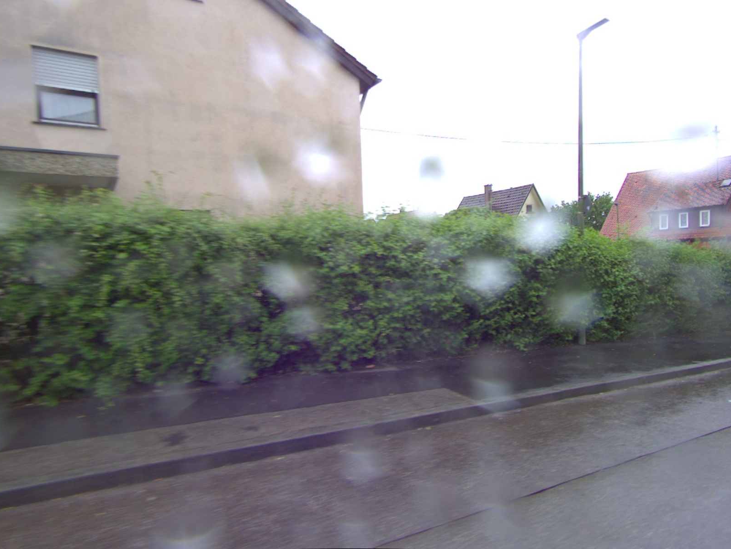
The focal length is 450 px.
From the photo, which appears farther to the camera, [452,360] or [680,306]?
[680,306]

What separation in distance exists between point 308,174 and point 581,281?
20.7ft

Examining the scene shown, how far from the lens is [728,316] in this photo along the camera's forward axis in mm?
13000

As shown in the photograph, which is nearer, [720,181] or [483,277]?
[483,277]

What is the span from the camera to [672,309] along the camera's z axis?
10.9m

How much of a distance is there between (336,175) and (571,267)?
5.66 m

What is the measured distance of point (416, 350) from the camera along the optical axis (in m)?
7.29

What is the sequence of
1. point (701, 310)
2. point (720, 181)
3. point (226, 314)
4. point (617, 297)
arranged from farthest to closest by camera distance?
point (720, 181) → point (701, 310) → point (617, 297) → point (226, 314)

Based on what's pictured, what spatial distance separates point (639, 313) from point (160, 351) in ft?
33.6

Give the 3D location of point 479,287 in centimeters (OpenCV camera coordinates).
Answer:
(188, 20, 749)

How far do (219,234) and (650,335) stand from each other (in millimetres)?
10179

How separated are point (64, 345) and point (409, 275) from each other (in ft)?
14.5

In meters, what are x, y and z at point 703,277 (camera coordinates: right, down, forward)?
(8.51, 0.07, 11.50)

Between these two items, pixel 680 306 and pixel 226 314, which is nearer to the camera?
pixel 226 314

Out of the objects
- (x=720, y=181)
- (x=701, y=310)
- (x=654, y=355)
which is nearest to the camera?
(x=654, y=355)

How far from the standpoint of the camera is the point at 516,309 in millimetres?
8505

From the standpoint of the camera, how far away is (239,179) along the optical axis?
9.75 m

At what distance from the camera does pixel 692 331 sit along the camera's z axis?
455 inches

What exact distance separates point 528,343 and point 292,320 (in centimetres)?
504

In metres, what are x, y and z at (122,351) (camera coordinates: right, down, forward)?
(-2.59, 0.79, 4.74)

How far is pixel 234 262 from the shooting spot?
5.27 meters

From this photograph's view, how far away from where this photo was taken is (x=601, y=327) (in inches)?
391

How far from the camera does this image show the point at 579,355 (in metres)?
9.43
